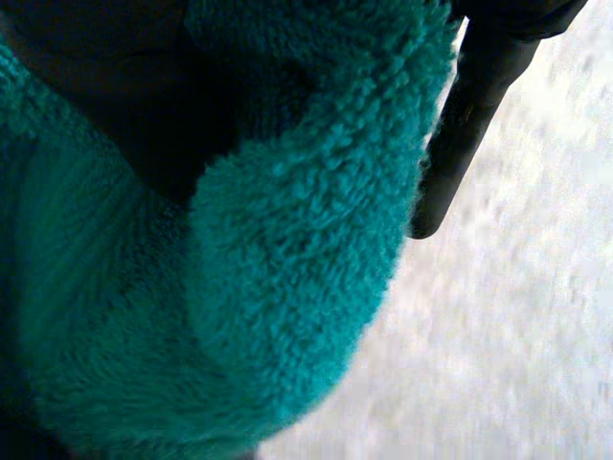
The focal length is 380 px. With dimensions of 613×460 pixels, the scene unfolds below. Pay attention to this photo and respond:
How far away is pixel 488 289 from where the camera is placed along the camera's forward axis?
0.540 meters

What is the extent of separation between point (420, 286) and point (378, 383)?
0.144 m

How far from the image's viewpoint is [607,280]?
0.572 m

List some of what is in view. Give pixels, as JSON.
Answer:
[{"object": "teal towel", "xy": [239, 288]}]

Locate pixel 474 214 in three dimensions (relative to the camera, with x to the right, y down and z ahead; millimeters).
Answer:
(248, -18, 543)

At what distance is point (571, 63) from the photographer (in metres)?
0.586

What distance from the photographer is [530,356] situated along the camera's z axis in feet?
1.785

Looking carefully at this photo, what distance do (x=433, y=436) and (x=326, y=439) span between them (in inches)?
5.95

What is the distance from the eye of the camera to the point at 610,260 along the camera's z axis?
575 millimetres

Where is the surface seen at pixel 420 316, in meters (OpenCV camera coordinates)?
(0.161, 0.124, 0.521)

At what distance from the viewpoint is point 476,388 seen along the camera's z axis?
1.733 feet

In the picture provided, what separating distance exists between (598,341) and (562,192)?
0.759 feet

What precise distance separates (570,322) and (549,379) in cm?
8.9

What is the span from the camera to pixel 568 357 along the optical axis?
554mm

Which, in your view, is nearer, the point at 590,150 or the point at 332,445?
the point at 332,445

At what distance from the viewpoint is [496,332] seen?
0.538m
